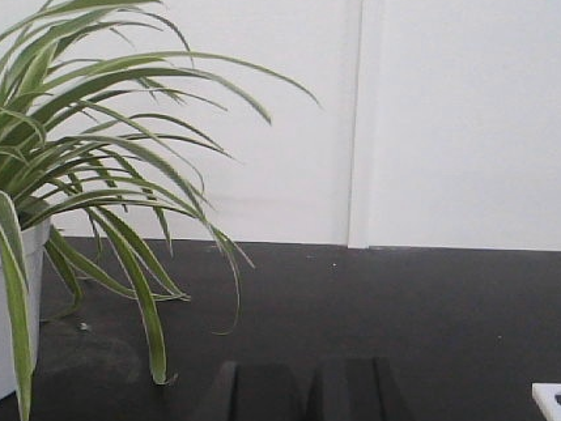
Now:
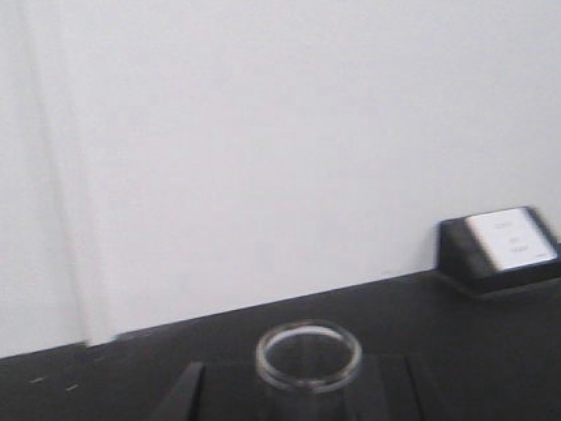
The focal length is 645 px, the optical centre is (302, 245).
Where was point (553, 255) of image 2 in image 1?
out of view
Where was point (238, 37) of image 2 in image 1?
[517, 10]
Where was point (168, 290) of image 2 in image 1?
[416, 218]
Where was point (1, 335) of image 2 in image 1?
[289, 224]
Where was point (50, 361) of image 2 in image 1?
[319, 250]
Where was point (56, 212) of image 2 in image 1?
[347, 135]
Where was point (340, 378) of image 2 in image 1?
moved
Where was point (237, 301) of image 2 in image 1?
[472, 241]
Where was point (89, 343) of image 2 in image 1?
[349, 246]
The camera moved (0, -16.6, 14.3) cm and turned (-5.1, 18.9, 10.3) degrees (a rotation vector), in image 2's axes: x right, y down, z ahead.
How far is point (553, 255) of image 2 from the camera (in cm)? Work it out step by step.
Match in image 1: out of view, so can't triangulate
Depth by eye: about 81.7 cm
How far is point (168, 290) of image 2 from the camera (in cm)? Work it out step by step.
Match in image 1: (416, 218)
Lens distortion: small
With the camera's turn undone = (416, 218) rotated by (5.1, -18.9, -10.3) degrees = (190, 159)
Disparity in y = 159 - 290 = -131 px
Pixels from centre = 159 - 245 = -86 px
Depth = (focal length * move down - pixels from centre * move ahead) / disparity = (645 * (-16.6) - (-86) * 14.3) / (-131) = (-10707 - (-1229.8)) / (-131) = -9477.2 / (-131) = 72.3 cm
